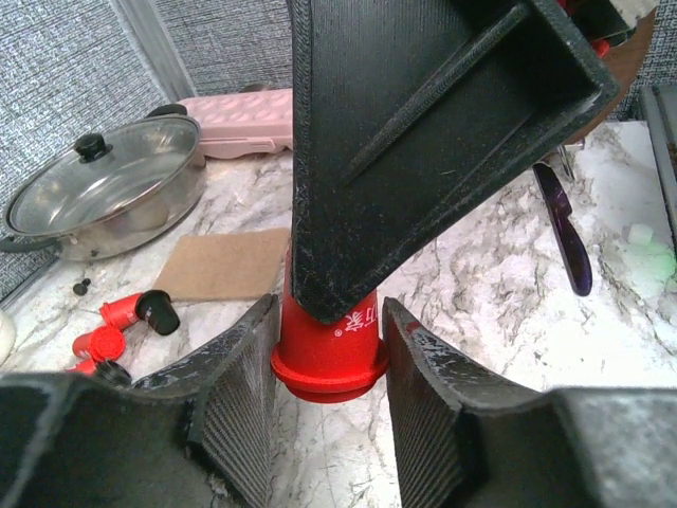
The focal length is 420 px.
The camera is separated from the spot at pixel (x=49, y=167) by 595 millimetres.
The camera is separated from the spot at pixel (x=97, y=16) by 658 millimetres.
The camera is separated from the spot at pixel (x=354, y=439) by 297 millimetres.
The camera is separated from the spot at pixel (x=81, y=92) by 653 millimetres.
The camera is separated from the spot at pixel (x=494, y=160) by 91 millimetres.
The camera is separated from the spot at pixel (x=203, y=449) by 65 millimetres.
